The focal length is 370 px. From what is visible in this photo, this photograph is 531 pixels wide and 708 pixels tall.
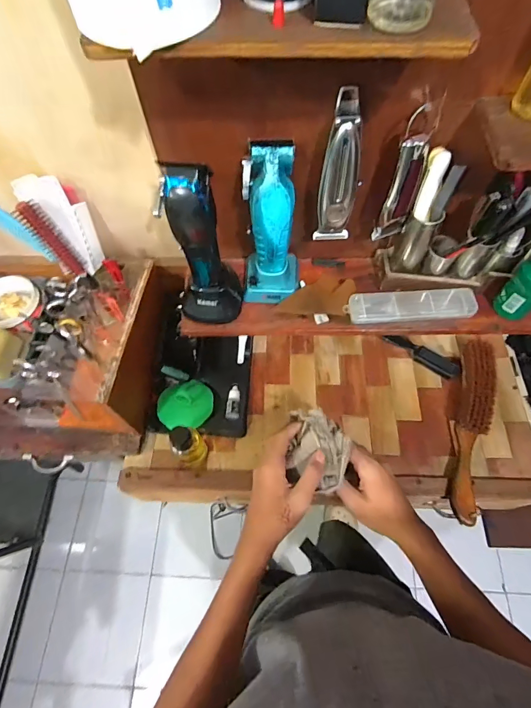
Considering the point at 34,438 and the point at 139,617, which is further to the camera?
the point at 139,617

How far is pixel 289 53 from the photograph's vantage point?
24.0 centimetres

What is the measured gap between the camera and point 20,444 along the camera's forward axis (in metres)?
0.524

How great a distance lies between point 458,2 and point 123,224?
1.348 ft

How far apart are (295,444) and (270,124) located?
35.3cm

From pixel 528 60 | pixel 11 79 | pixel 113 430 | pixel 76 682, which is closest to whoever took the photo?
pixel 528 60

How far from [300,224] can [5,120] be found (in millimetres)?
330

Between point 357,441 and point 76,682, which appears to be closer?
point 357,441

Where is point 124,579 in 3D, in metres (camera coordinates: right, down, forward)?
(-0.490, 0.785, 1.298)

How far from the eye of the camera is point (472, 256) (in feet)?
1.511

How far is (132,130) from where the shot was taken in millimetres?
380

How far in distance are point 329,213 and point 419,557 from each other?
38.5 centimetres

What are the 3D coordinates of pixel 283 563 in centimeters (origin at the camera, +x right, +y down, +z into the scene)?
(6.2, 72.8, 129.2)

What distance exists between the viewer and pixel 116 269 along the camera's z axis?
1.606 ft

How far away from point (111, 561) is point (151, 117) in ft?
4.696

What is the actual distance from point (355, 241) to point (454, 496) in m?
0.361

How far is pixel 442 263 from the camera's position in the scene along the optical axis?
0.466 meters

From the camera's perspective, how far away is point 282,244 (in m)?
0.428

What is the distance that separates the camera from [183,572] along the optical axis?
1.265m

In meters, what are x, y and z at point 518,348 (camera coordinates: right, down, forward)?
(0.485, -0.010, 0.714)

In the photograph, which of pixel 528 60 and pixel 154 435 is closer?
pixel 528 60

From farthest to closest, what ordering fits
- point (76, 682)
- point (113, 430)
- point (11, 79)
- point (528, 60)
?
1. point (76, 682)
2. point (113, 430)
3. point (11, 79)
4. point (528, 60)

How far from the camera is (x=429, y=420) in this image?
1.782 ft
